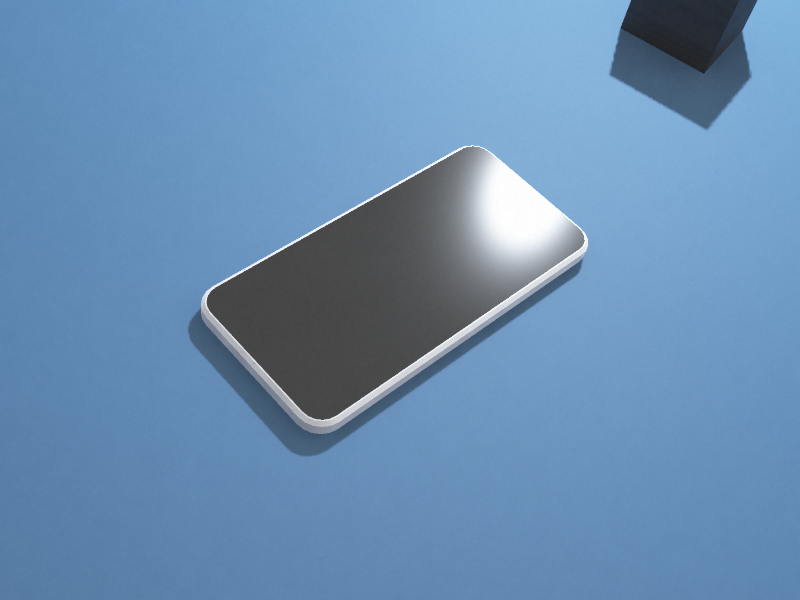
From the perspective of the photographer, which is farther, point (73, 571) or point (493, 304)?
point (493, 304)

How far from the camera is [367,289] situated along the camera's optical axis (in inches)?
16.38

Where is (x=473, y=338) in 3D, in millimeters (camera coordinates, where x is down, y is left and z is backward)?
(15, -29, -420)

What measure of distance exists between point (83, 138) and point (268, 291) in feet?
0.38

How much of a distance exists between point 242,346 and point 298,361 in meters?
0.02

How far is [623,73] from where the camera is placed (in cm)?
53.7

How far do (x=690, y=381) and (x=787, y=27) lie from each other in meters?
0.26

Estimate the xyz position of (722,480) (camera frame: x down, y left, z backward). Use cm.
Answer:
(6.8, -12.1, -39.7)

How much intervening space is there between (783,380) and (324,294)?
0.19 meters

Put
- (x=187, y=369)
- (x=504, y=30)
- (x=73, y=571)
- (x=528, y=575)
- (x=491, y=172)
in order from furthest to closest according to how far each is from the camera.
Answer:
(x=504, y=30)
(x=491, y=172)
(x=187, y=369)
(x=528, y=575)
(x=73, y=571)

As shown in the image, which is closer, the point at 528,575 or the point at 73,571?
the point at 73,571

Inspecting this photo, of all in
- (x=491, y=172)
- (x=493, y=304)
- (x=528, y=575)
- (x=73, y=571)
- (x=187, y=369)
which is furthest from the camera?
(x=491, y=172)

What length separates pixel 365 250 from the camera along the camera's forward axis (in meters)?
0.43

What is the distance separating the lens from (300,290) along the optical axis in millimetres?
411

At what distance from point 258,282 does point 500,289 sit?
0.10 metres

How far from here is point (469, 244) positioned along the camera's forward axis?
43.9cm

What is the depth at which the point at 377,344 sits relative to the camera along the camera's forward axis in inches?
15.77

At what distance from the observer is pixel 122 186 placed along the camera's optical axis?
440 mm

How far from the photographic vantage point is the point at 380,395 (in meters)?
0.39

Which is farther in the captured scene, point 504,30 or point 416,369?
point 504,30

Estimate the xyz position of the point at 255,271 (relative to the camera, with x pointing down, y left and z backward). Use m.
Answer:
(-0.011, 0.056, -0.413)

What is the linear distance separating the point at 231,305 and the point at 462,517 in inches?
4.62

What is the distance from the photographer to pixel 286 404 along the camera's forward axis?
1.248 feet
